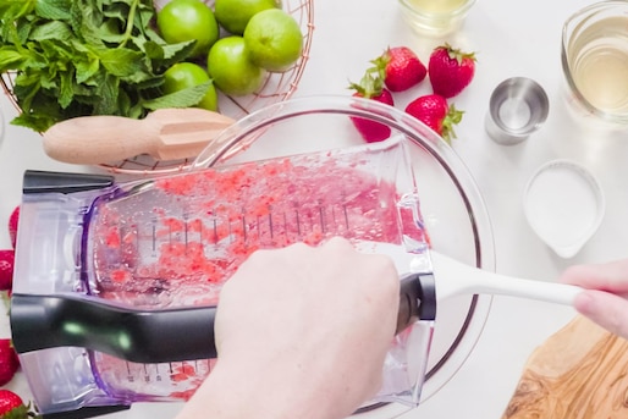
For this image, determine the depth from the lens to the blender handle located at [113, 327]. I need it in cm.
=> Close to 62.7 centimeters.
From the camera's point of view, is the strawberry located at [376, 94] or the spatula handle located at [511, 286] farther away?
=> Probably the strawberry.
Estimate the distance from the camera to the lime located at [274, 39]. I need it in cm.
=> 82.8 centimeters, roughly.
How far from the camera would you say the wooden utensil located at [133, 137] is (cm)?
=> It's about 79.9 centimeters away.
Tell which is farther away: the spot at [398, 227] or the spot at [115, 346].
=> The spot at [398, 227] is deeper.
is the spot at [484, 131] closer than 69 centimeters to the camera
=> no
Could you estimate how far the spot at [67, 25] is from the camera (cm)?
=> I'd estimate 81.1 centimeters.
